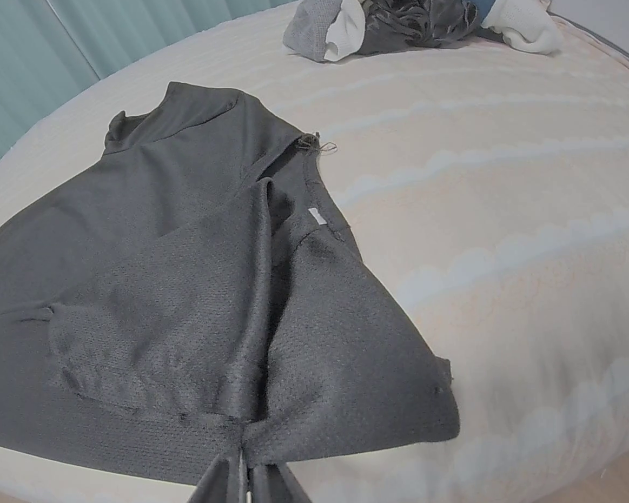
Depth comparison of the surface at [409, 360] and the surface at [77, 303]: the farther is the surface at [77, 303].
Depth comparison of the surface at [463, 412] and the surface at [453, 279]: the farther is the surface at [453, 279].
Depth comparison of the surface at [257, 57] and the surface at [40, 247]: the farther is the surface at [257, 57].
Measured point to point, the surface at [463, 412] and the surface at [409, 360] are 0.03 metres apart.
The z-distance from the camera to the surface at [444, 118] is 0.23 metres.
In the real scene, the surface at [257, 57] and the surface at [40, 247] are separated by 0.43 metres, point to point.
